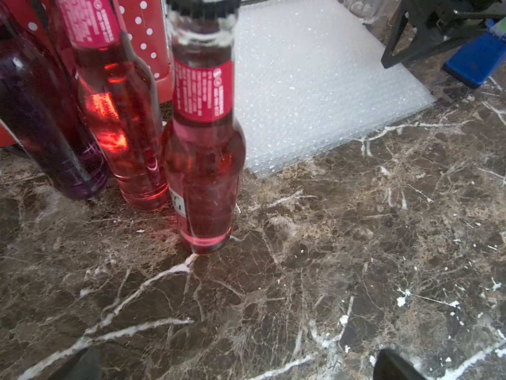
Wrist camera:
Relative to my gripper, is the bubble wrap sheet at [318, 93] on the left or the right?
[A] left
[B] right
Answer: B
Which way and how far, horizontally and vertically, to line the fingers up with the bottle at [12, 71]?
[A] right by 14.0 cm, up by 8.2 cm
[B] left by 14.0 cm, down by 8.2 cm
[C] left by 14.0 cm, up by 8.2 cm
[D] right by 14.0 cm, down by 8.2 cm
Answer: C
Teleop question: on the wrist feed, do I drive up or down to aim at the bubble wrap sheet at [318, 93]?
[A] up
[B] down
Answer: A
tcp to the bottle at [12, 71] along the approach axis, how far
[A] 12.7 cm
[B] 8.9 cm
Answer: A
